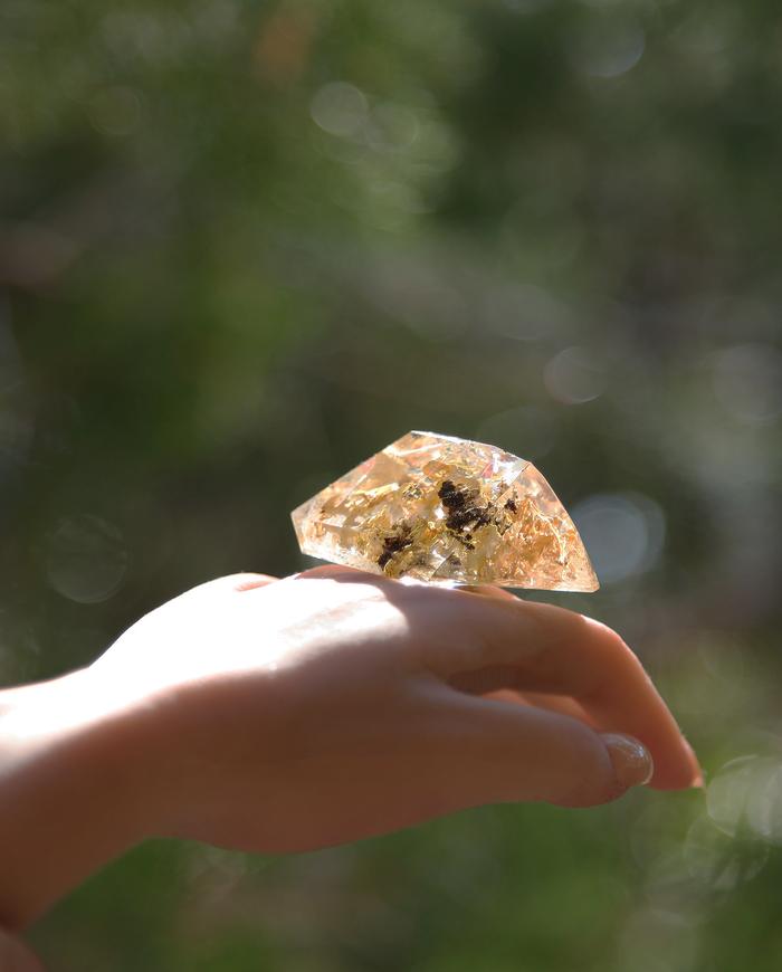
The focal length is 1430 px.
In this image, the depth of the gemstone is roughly thirty-three centimetres.
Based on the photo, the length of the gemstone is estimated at seven centimetres.
